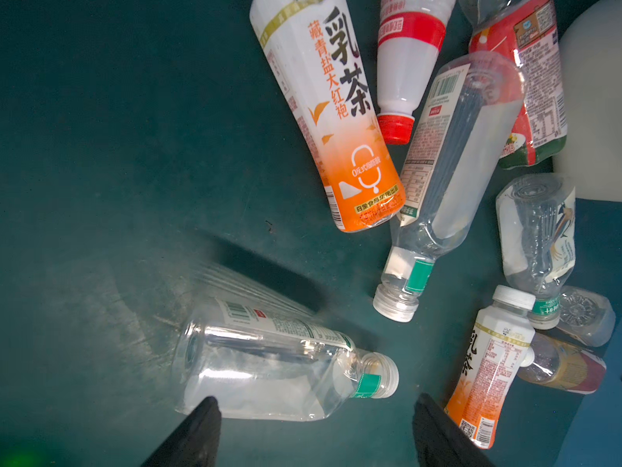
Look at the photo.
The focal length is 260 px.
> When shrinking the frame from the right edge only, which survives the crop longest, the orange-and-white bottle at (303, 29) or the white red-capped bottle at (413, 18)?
the orange-and-white bottle
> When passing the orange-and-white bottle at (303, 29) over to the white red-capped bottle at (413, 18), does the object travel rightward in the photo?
yes
